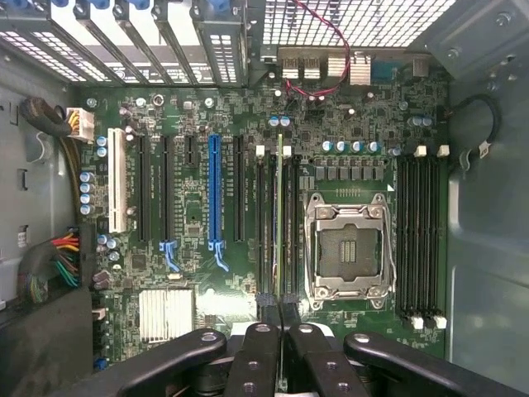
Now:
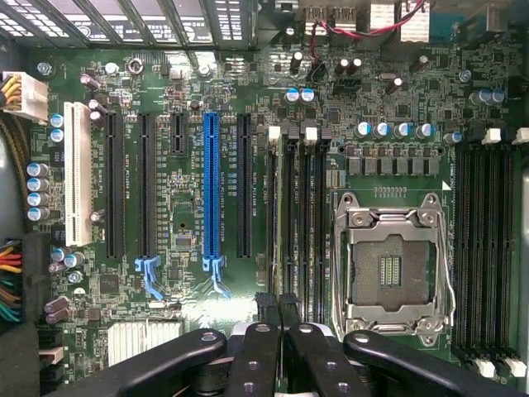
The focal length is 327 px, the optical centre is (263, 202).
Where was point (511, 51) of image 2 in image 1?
[438, 87]
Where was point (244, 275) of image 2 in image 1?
[239, 255]
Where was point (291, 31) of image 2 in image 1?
[272, 75]
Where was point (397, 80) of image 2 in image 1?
[350, 110]
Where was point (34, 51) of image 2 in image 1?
[84, 90]
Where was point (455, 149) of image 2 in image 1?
[397, 160]
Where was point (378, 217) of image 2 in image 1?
[338, 211]
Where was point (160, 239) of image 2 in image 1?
[177, 228]
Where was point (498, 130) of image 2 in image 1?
[424, 147]
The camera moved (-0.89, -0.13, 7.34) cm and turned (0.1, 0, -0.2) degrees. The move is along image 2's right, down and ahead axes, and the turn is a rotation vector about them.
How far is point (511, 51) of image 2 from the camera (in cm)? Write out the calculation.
Same point in image 1: (438, 87)
Lens distortion: small
With the camera's turn undone = (438, 87) rotated by (-0.1, 0, 0.2) degrees = (438, 88)
Parallax in x = 438 − 511 = -73 px
Pixels from centre = 438 − 263 = 175 px
Depth = (focal length × move right − pixels from centre × move ahead) / parallax = (327 × (-0.89) − 175 × 7.34) / (-73) = (-291.03 − 1284.5) / (-73) = -1575.53 / (-73) = 21.6 cm
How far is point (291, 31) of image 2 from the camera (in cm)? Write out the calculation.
Same point in image 1: (272, 75)
Lens distortion: small
With the camera's turn undone = (272, 75) rotated by (-0.1, 0, 0.2) degrees = (272, 76)
Parallax in y = 76 − 31 = 45 px
Pixels from centre = 76 − 202 = -126 px
Depth = (focal length × move down − pixels from centre × move ahead) / parallax = (327 × (-0.13) − (-126) × 7.34) / 45 = (-42.51 − (-924.84)) / 45 = 882.33 / 45 = 19.6 cm
